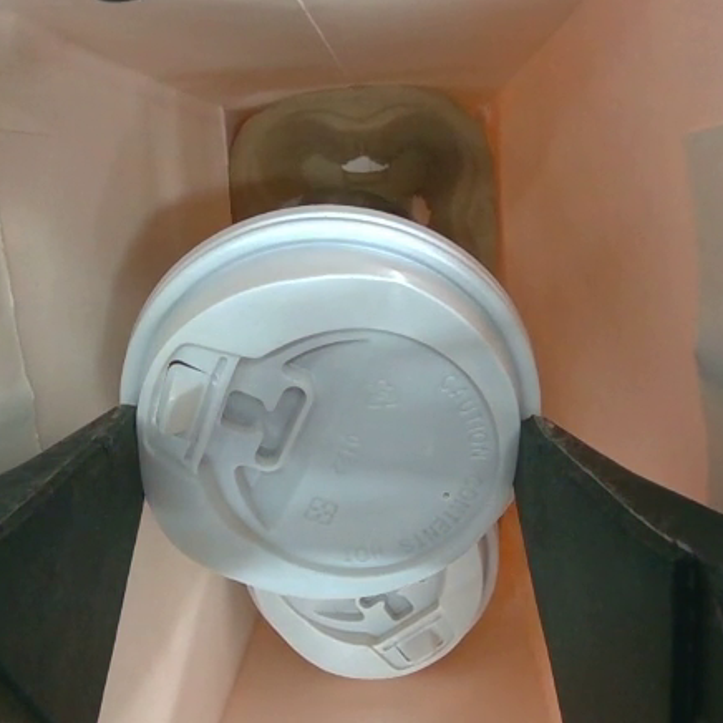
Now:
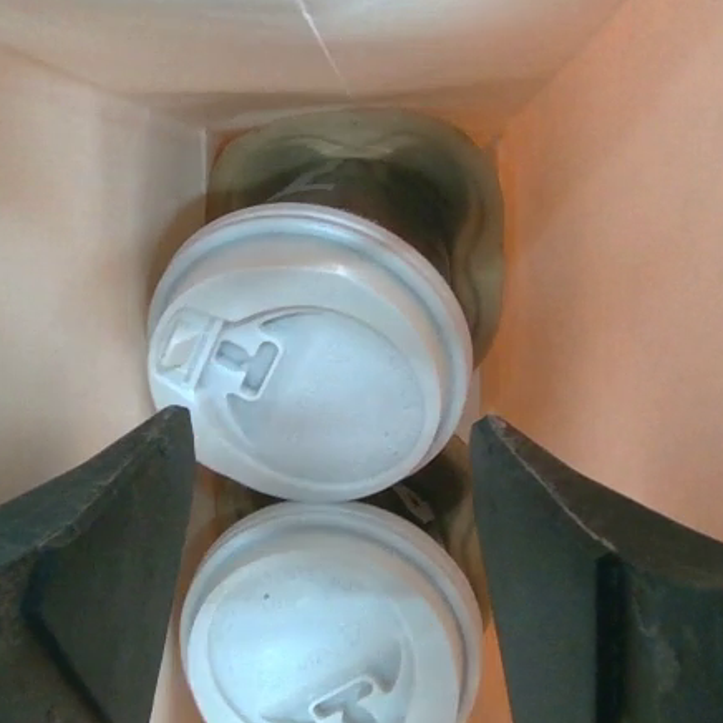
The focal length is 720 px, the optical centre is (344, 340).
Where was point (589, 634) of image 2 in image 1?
on the gripper
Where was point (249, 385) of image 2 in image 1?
moved
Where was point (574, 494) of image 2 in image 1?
on the gripper
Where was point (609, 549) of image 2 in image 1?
on the gripper
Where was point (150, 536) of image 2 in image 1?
on the gripper
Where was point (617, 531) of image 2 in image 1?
on the gripper
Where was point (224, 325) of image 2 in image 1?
moved
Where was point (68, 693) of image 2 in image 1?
on the gripper
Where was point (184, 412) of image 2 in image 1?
moved
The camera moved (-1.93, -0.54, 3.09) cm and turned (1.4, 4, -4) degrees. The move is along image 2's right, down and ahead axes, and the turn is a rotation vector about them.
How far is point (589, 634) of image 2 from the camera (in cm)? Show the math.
Match in image 1: it moves with the camera, so can't triangulate
Estimated depth ~ 7.5 cm
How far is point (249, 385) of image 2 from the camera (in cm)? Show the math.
Match in image 1: it moved, so can't triangulate
Estimated depth ~ 15.8 cm
